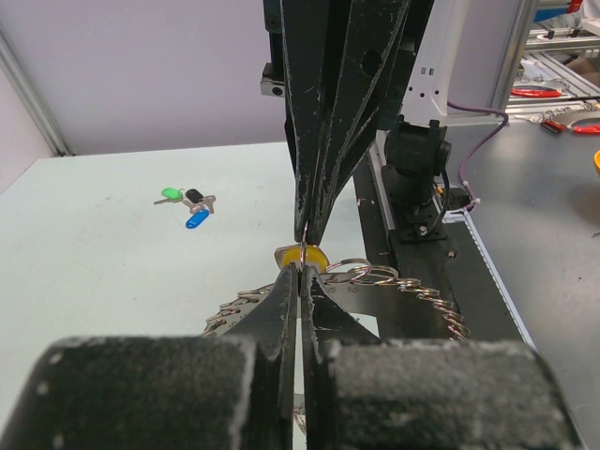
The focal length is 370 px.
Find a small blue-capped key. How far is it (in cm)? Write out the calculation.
Pixel: (199, 217)
Edges: (187, 227), (207, 210)
Size in pixels = √((207 − 187)² + (227 − 210)²) = 26 px
Real size ≈ 4.6 cm
Depth = focal length × real size ÷ size in pixels = 370 × 4.6 ÷ 26 = 65.5 cm
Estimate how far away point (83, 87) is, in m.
0.799
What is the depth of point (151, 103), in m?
0.822
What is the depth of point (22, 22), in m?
0.717
